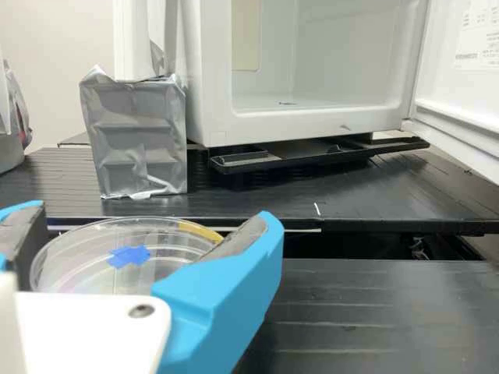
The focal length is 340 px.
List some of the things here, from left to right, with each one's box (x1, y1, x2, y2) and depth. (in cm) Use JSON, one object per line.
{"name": "silver metallic object", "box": [80, 66, 187, 199], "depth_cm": 32.7}
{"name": "white microwave", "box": [115, 0, 499, 183], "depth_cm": 65.8}
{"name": "black plastic tray", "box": [210, 136, 430, 175], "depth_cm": 38.2}

